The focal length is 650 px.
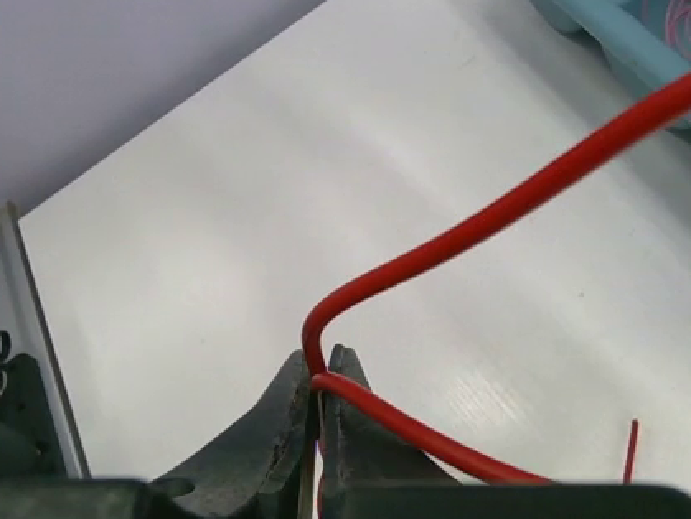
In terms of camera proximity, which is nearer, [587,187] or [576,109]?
[587,187]

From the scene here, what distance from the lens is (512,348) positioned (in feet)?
1.219

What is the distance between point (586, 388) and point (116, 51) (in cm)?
48.6

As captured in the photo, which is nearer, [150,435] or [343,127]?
[150,435]

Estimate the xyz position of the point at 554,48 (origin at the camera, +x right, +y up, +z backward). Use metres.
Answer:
(0.156, 0.158, -0.489)

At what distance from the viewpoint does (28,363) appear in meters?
0.492

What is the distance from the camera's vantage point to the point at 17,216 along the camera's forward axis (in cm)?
62.5

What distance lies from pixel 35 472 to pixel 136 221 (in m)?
0.217

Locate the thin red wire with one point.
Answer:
[510, 218]

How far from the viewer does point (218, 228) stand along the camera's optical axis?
50.9 centimetres

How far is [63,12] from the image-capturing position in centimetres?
54.8

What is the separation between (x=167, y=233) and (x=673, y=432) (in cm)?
38.7

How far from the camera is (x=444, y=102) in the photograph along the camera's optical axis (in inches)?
19.59

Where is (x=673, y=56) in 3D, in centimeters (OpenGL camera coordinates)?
(16.6, 10.3, -32.9)

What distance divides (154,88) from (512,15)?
333mm

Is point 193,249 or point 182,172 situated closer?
point 193,249

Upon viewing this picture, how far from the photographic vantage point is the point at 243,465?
0.081 metres

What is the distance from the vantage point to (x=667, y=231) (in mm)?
378
